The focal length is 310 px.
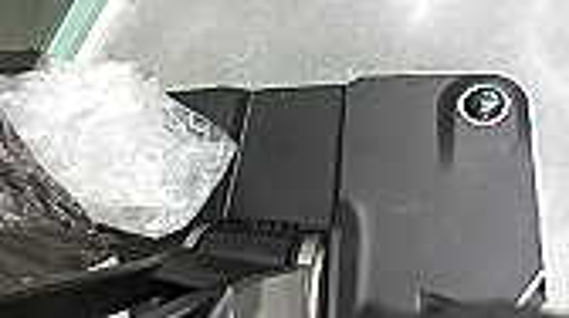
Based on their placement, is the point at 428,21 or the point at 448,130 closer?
the point at 448,130

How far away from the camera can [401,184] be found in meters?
0.393

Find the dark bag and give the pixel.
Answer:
(38, 255)

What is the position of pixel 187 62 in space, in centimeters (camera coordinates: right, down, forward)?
(-29.4, -29.7, 93.9)

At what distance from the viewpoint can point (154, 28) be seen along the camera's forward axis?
1.020m

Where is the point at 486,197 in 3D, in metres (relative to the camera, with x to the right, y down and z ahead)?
(0.239, 0.046, 0.361)

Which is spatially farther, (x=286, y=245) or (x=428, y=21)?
(x=428, y=21)

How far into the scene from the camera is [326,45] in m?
0.788

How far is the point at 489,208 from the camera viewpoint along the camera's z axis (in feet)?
1.174

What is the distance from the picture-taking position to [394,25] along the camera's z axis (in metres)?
0.740

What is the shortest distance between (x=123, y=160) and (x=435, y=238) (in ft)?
1.178

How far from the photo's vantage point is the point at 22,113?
0.924ft

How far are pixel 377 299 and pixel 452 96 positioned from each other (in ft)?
0.892

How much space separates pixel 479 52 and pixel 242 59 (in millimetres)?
583

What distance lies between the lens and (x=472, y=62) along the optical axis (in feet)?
2.178

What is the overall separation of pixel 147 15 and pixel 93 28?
22.3 centimetres

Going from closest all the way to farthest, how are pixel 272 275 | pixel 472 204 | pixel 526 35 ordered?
1. pixel 272 275
2. pixel 472 204
3. pixel 526 35

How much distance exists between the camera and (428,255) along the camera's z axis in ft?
1.199
